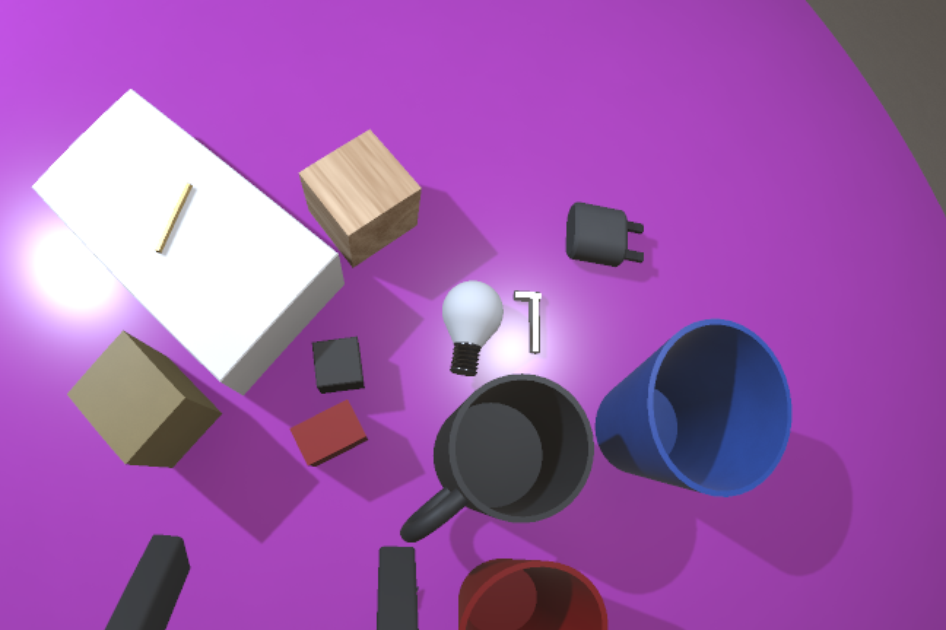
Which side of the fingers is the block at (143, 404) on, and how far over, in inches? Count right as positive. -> -4.3
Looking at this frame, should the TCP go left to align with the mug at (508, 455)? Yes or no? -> No
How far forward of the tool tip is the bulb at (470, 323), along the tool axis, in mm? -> 231
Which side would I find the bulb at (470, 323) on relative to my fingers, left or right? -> right
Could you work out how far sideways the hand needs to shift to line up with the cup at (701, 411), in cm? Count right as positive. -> 21.4
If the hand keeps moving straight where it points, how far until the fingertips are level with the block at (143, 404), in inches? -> 6.5
